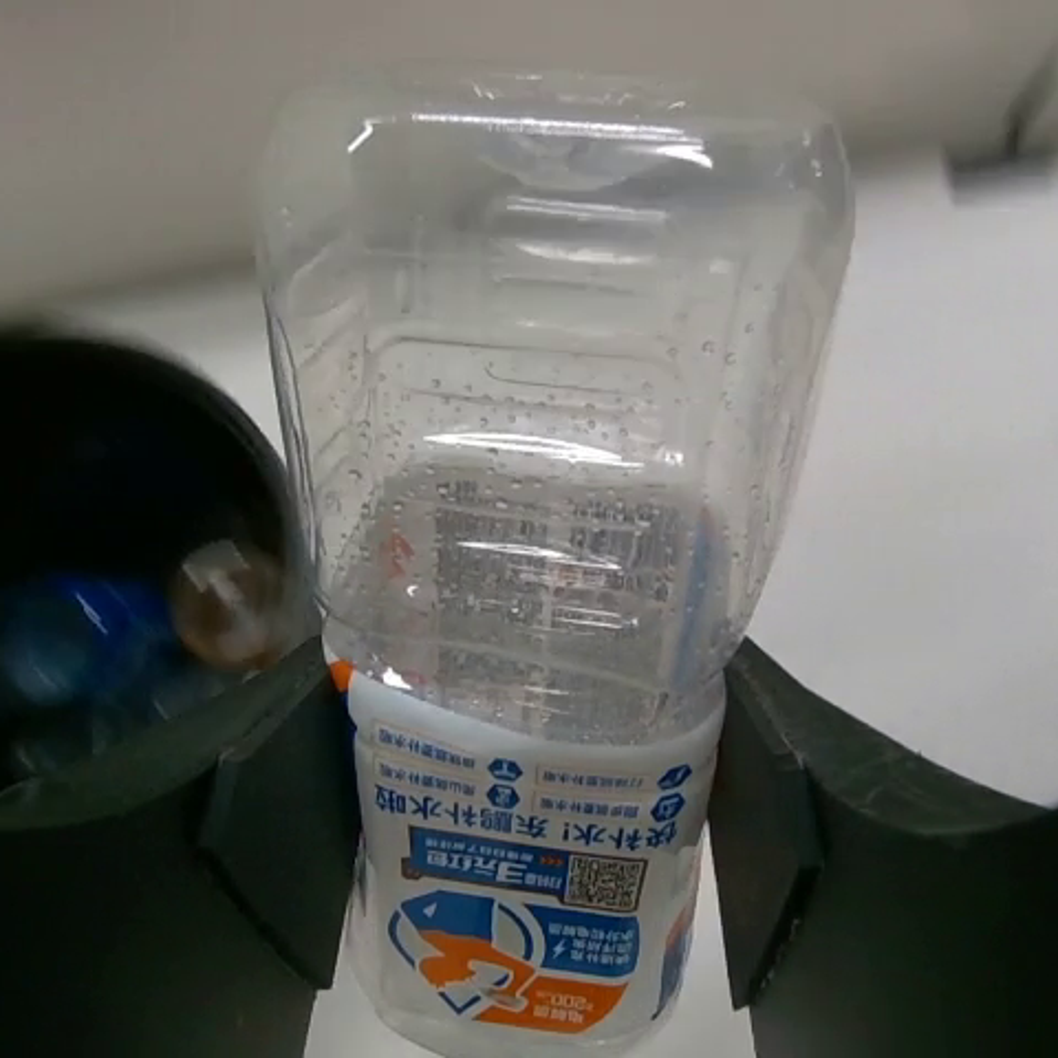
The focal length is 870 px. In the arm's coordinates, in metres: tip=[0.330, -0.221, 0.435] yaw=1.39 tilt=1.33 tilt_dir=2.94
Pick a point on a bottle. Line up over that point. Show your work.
Bottle: pixel (583, 594)
Going straight down, the gripper lands at: (538, 634)
Offset right in the image ≈ 0.004 m
Offset up in the image ≈ -0.002 m
Image right, in the arm's axes = (cos(yaw), sin(yaw)) = (cos(1.39), sin(1.39)) = (0.180, 0.984)
Image up, in the arm's axes = (-sin(yaw), cos(yaw)) = (-0.984, 0.180)
Move = offset right × image right + offset up × image up = 0.004 × (0.180, 0.984) + (-0.002) × (-0.984, 0.180) = (0.003, 0.004) m
New position = tip + move = (0.330, -0.221) + (0.003, 0.004) = (0.333, -0.217) m
Length of the move = √(0.003² + 0.004²) = 0.005 m
Already lined up (within 0.02 m)? 0.005 < 0.02, so yes
